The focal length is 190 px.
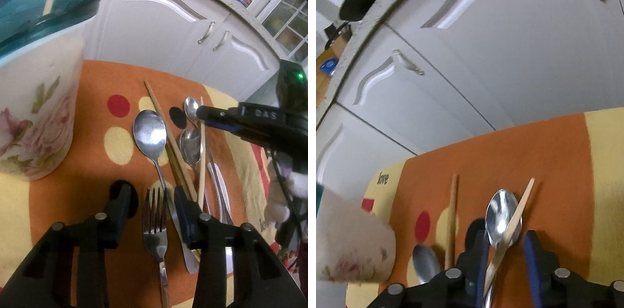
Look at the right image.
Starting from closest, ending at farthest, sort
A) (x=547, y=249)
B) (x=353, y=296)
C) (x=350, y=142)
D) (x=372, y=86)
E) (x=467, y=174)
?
(x=547, y=249)
(x=467, y=174)
(x=353, y=296)
(x=372, y=86)
(x=350, y=142)

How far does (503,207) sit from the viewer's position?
5.07 inches

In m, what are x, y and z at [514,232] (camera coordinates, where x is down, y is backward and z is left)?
(0.052, -0.118, -0.029)

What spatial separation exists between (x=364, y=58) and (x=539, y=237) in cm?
59.0

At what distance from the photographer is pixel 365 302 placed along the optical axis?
0.694 ft

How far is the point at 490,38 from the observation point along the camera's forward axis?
35.9 cm

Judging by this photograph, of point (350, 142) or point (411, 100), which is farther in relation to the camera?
point (350, 142)

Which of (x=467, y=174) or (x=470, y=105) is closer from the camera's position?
(x=467, y=174)

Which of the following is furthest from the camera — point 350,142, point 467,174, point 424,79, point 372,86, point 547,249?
point 350,142

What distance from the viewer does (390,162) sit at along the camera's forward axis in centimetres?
81.6

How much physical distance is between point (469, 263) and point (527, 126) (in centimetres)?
13.0

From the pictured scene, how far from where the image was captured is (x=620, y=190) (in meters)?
0.09

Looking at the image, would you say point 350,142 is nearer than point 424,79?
No

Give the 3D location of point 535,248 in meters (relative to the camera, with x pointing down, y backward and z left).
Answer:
(0.050, -0.089, -0.034)

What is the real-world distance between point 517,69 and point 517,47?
60 millimetres

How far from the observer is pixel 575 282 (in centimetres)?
5.8

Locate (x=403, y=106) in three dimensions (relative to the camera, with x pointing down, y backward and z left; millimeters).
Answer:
(-167, -624, 229)

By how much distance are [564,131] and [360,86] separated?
0.65m

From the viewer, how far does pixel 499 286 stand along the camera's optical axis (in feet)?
0.36

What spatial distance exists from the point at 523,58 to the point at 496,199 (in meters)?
0.36

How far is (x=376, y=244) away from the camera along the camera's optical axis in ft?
0.63

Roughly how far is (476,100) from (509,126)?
141mm

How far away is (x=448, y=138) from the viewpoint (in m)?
0.75
